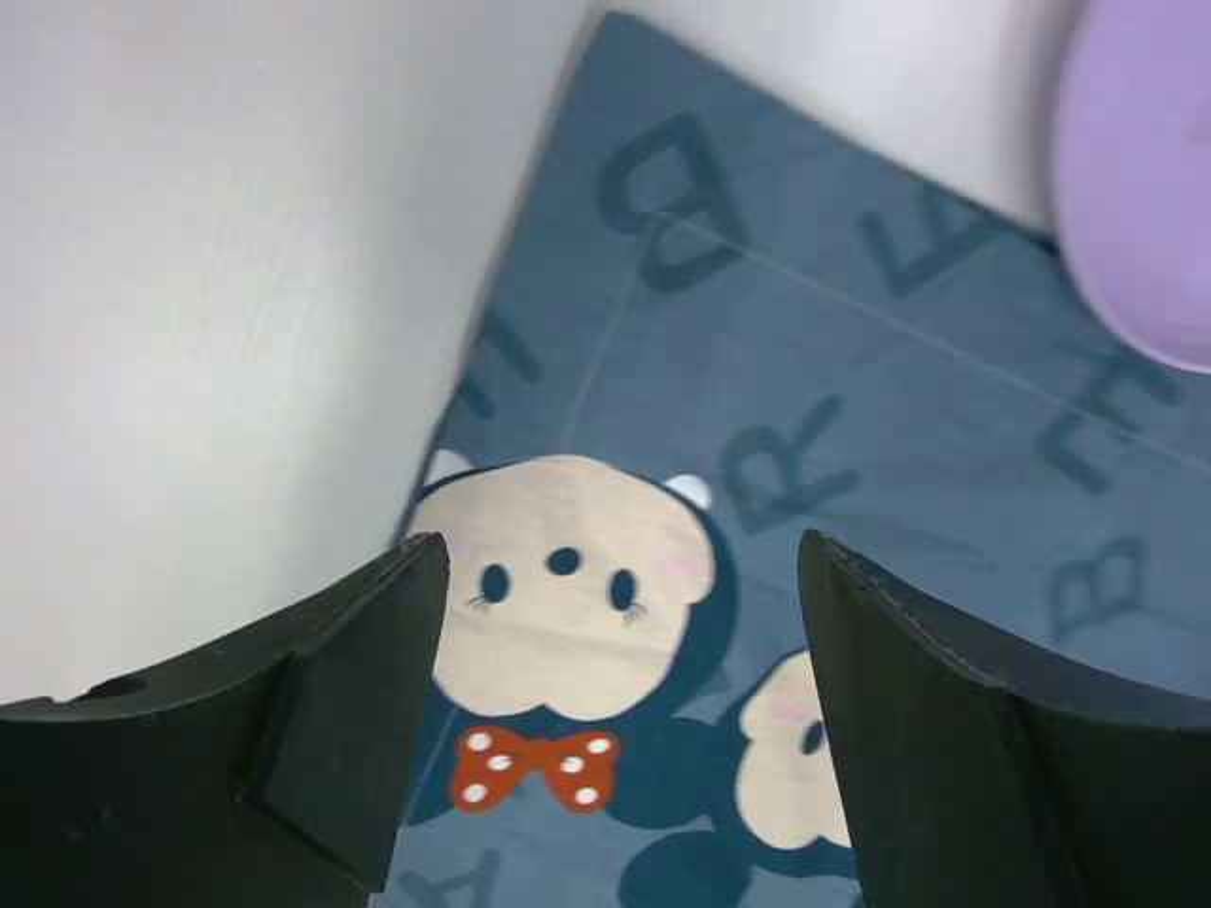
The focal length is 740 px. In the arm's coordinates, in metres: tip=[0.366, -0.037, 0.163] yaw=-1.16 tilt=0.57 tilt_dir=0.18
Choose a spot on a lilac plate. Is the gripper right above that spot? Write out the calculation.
Lilac plate: at (1132, 112)
Spot straight below the gripper: (570, 387)
Offset right in the picture ~ 0.216 m
Offset up in the picture ~ 0.099 m
Picture right, in the arm's axes = (cos(yaw), sin(yaw)) = (cos(-1.16), sin(-1.16)) = (0.399, -0.917)
Picture up, in the arm's axes = (-sin(yaw), cos(yaw)) = (0.917, 0.399)
Move = offset right * picture right + offset up * picture up = 0.216 * (0.399, -0.917) + 0.099 * (0.917, 0.399) = (0.177, -0.159) m
Goal = tip + move = (0.366, -0.037) + (0.177, -0.159) = (0.543, -0.196) m
Length of the move = sqrt(0.177**2 + (-0.159)**2) = 0.238 m
Lined up (within 0.02 m)? 0.238 >= 0.02, so no
